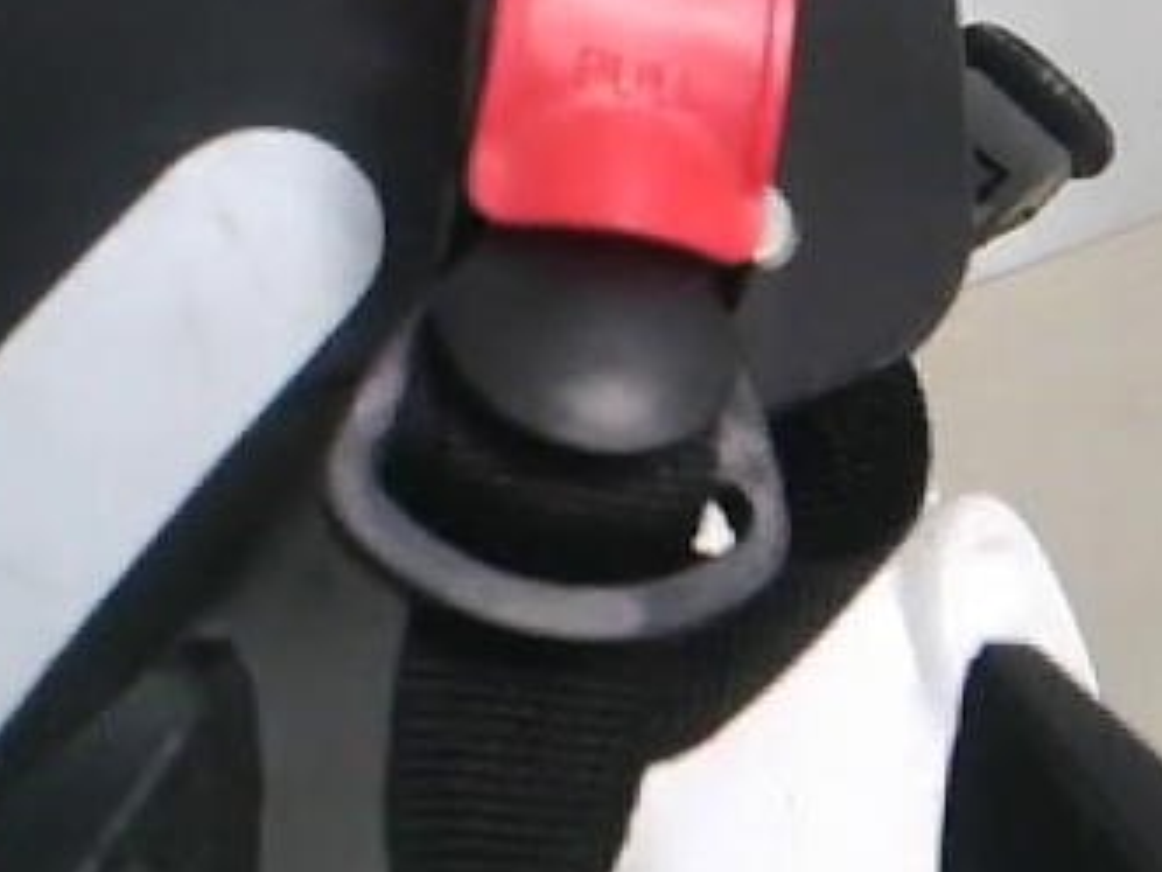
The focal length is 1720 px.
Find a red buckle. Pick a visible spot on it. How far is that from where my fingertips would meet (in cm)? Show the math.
Where the fingertips would meet: at (609, 757), depth ≈ 12.0 cm
Red buckle: at (642, 26), depth ≈ 12.0 cm
Ahead = object depth − fingertip depth = 12.0 − 12.0 = 0.0 cm
Right of the fingertips ≈ 0.2 cm
Down from the fingertips ≈ -5.1 cm
Straight-line distance = √(ahead² + right² + down²) = √(0.0² + 0.2² + (-5.1)²) = 5.1 cm
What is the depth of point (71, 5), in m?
0.14
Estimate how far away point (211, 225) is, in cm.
13.1
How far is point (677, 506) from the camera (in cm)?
11.5
